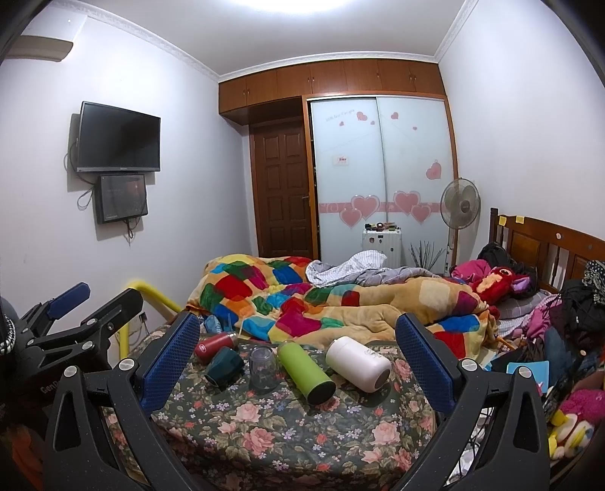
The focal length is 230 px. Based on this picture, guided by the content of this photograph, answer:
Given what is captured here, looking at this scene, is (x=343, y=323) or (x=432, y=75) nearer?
(x=343, y=323)

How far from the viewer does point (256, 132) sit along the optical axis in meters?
2.850

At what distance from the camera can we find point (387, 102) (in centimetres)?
186.5

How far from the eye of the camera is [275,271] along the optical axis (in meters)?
1.259

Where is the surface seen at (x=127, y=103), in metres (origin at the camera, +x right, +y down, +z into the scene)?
(-1.157, -1.012, 1.055)

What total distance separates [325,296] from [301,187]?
212.2 cm

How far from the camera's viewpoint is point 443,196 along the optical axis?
1.512 m

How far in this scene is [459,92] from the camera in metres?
1.360

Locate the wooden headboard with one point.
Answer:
(548, 242)

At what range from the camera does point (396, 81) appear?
1749mm

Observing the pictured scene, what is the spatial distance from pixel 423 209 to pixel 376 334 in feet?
5.817

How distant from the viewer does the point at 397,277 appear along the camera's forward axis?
0.931 metres

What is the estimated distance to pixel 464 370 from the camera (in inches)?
2.56

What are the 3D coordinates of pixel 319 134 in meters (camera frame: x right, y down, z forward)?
(0.246, -1.153, 2.134)

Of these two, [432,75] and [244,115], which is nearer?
[432,75]

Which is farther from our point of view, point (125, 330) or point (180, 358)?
point (125, 330)

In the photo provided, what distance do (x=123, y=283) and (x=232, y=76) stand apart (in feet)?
7.938

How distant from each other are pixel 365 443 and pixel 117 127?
1779mm
